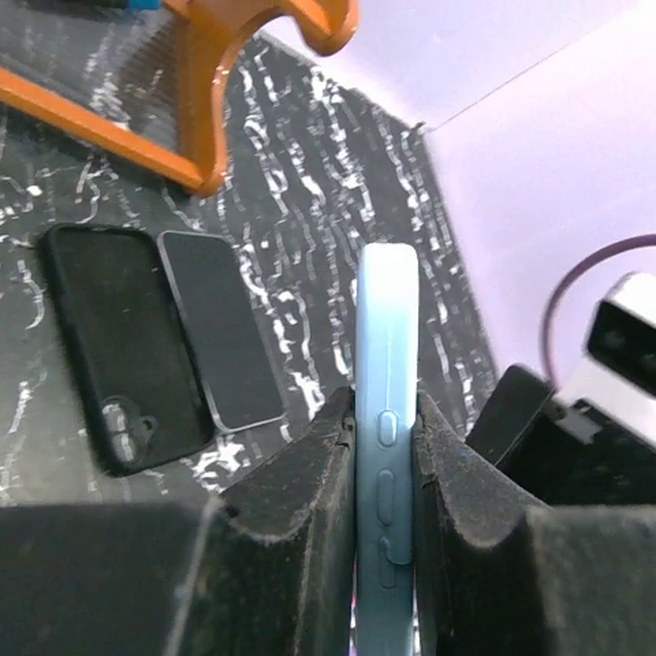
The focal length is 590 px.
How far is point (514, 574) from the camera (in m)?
0.04
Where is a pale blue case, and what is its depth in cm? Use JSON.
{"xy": [388, 263], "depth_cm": 11.7}
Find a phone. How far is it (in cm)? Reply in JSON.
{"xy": [127, 349], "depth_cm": 35.5}
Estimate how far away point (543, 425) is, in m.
0.25
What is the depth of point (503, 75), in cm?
85.7
